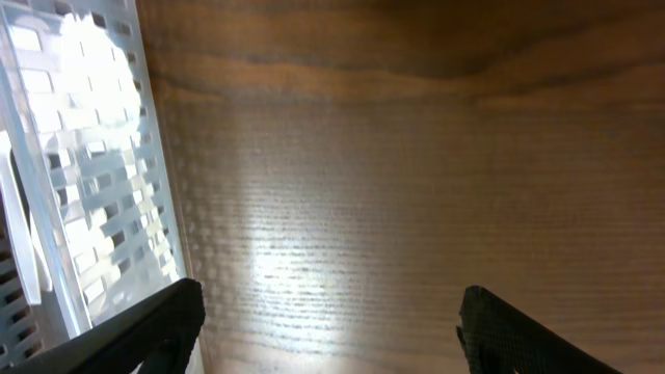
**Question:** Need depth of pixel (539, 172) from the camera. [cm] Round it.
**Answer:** 19 cm

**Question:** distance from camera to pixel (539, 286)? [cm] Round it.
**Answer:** 20 cm

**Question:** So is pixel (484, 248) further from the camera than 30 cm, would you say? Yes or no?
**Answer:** No

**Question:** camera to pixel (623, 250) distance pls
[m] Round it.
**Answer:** 0.19 m

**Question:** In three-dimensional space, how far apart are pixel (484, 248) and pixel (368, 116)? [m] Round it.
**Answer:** 0.11 m

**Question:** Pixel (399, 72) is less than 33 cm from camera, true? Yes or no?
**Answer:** Yes

